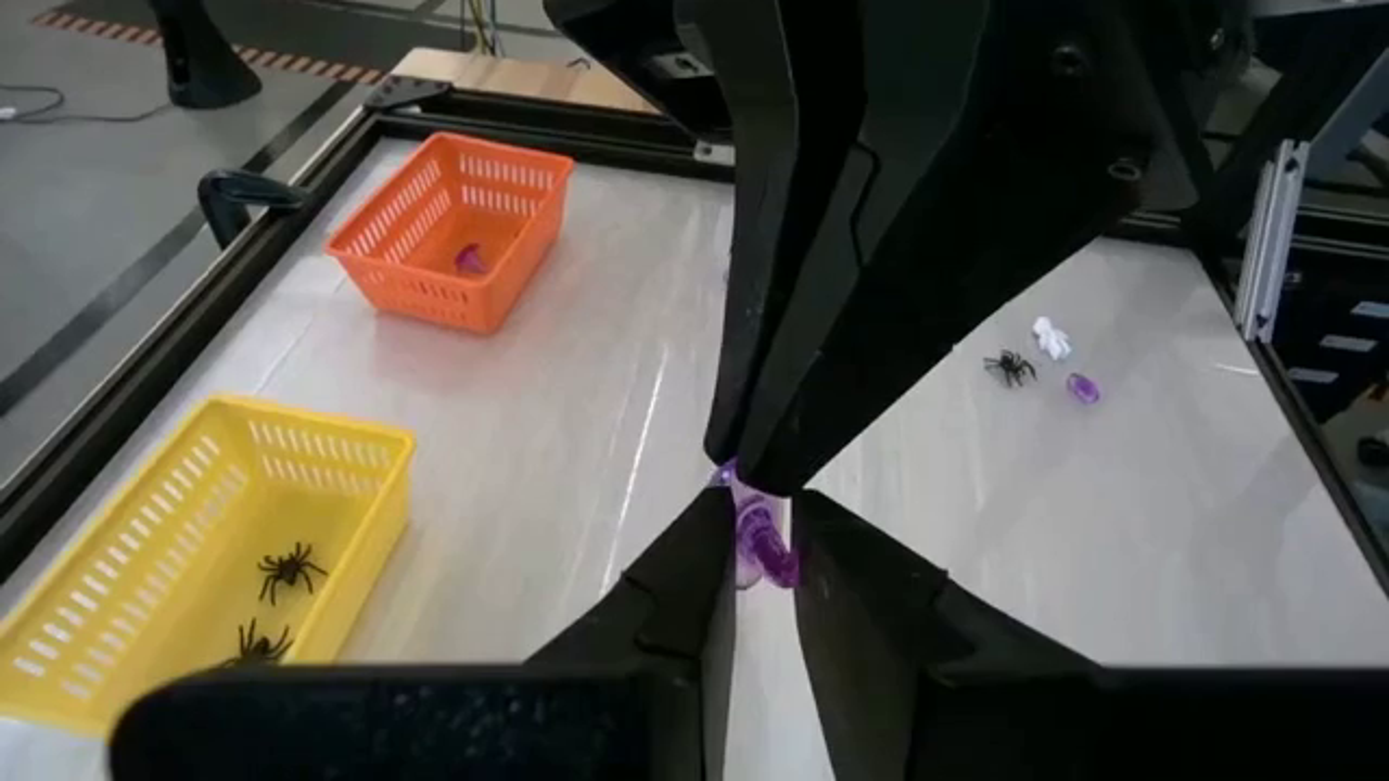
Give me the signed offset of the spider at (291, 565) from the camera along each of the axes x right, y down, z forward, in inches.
-8.0, 3.3, 13.7
